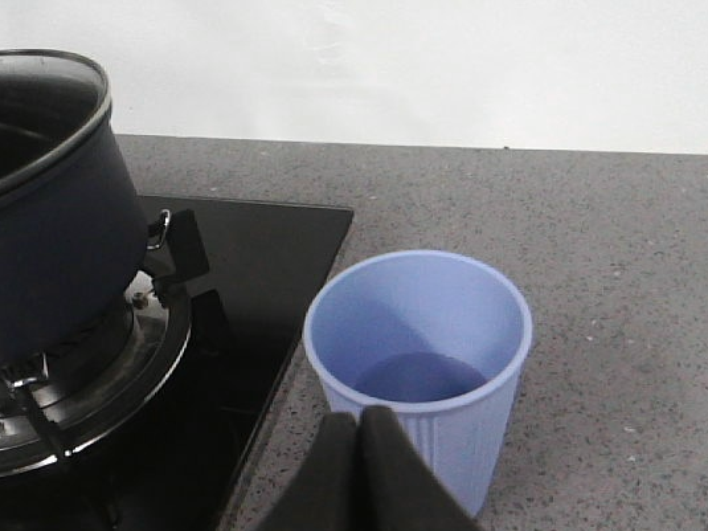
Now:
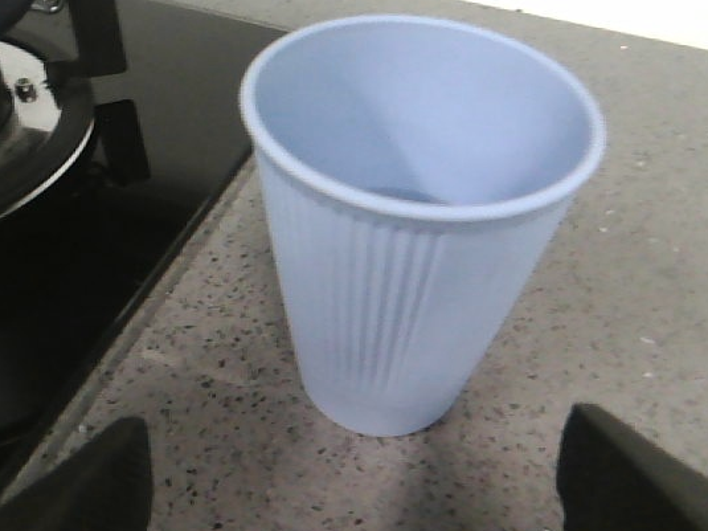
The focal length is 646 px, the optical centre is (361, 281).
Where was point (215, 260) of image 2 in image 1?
[294, 413]
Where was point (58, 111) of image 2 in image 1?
[166, 313]
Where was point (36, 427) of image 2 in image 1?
out of view
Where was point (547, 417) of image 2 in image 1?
[555, 505]
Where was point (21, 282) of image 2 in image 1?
[164, 453]
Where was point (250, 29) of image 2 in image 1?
[293, 211]
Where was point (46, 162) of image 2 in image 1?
[165, 358]
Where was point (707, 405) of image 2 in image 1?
[680, 478]
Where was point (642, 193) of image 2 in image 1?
[619, 301]
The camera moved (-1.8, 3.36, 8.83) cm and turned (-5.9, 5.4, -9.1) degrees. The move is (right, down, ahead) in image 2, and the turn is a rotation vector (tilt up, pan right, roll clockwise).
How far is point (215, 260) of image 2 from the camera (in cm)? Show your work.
Match in image 1: (294, 413)
Lens distortion: small
Without the rotation = (294, 413) rotated by (5.9, -5.4, 9.1) degrees = (218, 330)
Parallax in y = 330 − 260 = 70 px
Pixels from centre = 330 − 281 = 49 px
Depth = (focal length × move down − pixels from centre × move ahead) / parallax = (646 × 3.36 − 49 × 8.83) / 70 = (2170.56 − 432.67) / 70 = 1737.89 / 70 = 24.8 cm
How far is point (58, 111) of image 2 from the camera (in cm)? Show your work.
Match in image 1: (166, 313)
Lens distortion: small
Without the rotation = (166, 313) rotated by (5.9, -5.4, 9.1) degrees = (100, 209)
Parallax in y = 209 − 111 = 98 px
Pixels from centre = 209 − 281 = -72 px
Depth = (focal length × move down − pixels from centre × move ahead) / parallax = (646 × 3.36 − (-72) × 8.83) / 98 = (2170.56 − (-635.76)) / 98 = 2806.32 / 98 = 28.6 cm
